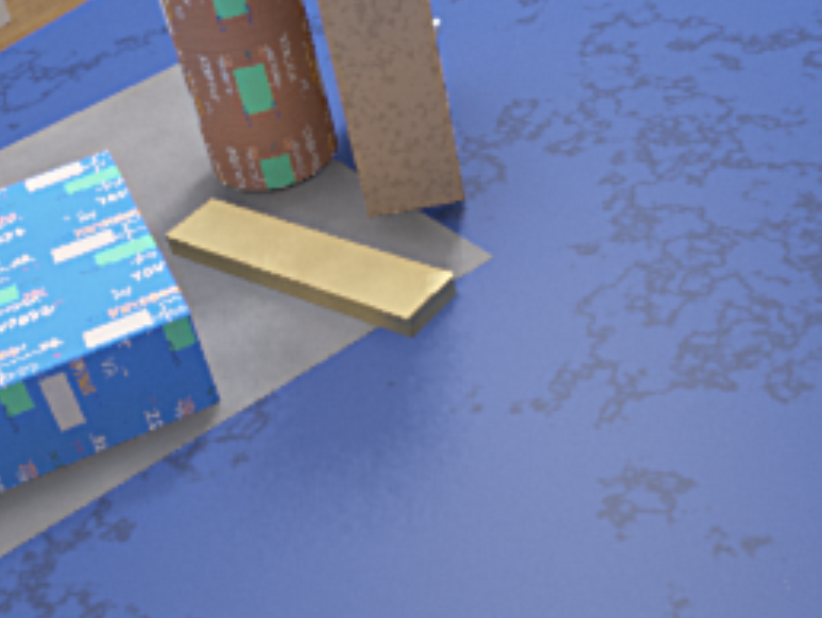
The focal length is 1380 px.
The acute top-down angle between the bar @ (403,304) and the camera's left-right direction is 37°.
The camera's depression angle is 38°.
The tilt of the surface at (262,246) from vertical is 89°.
